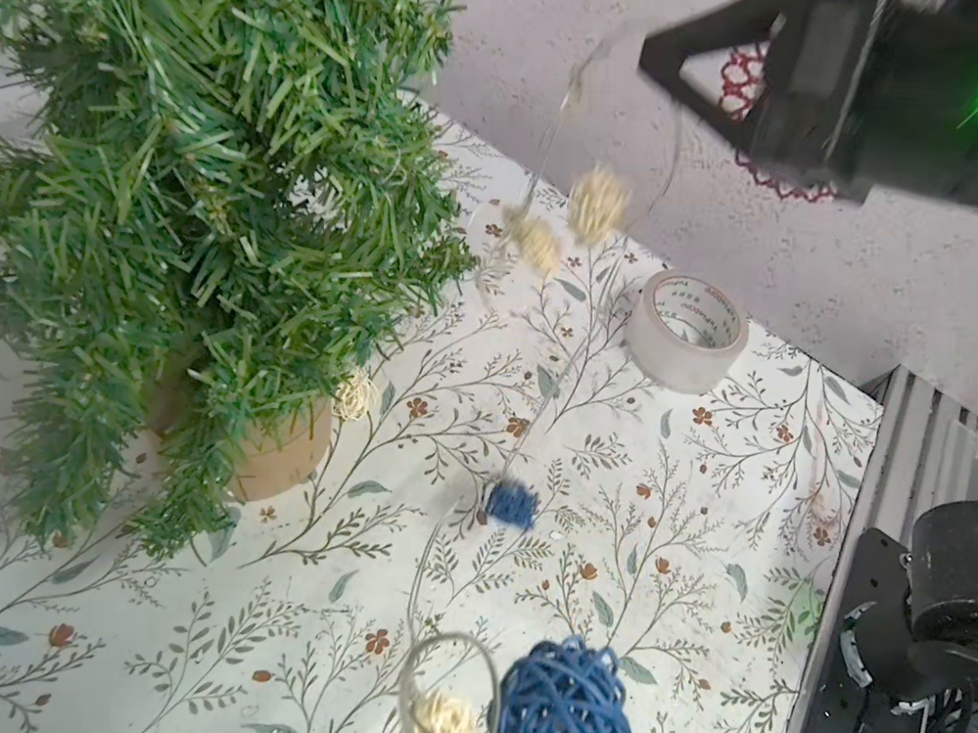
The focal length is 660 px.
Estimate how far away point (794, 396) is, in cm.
59.2
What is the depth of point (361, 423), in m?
0.456
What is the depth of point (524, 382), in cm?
51.4
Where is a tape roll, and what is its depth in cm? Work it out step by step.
Location: (689, 358)
Opposite edges: (632, 312), (738, 357)
Size in the image = √((738 - 632)² + (357 - 312)²) = 115 px
Real size ≈ 9.3 cm
Depth = focal length · real size / size in the image = 660 · 9.3 / 115 = 53.4 cm
